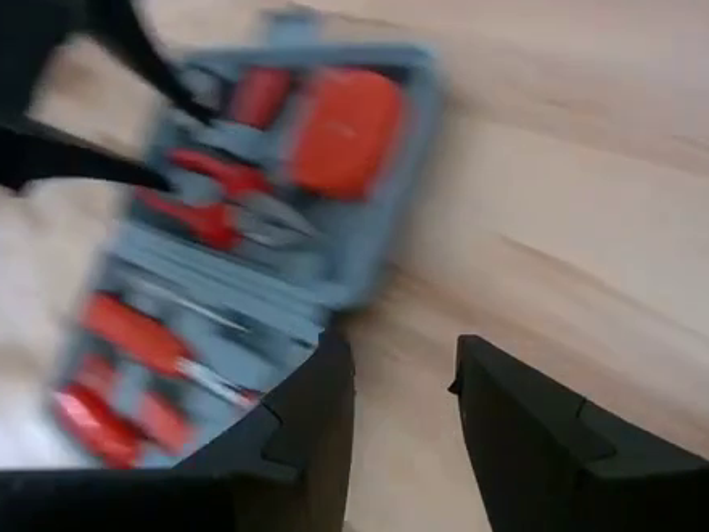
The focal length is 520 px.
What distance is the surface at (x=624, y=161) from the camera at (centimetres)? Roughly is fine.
19 centimetres

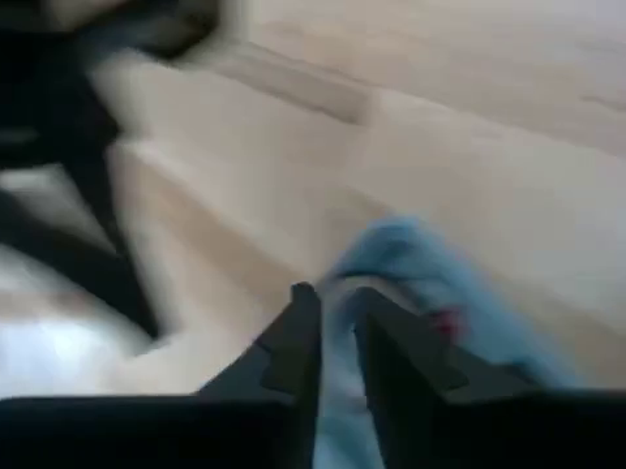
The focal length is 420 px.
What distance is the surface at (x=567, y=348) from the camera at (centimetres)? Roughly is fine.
13 centimetres

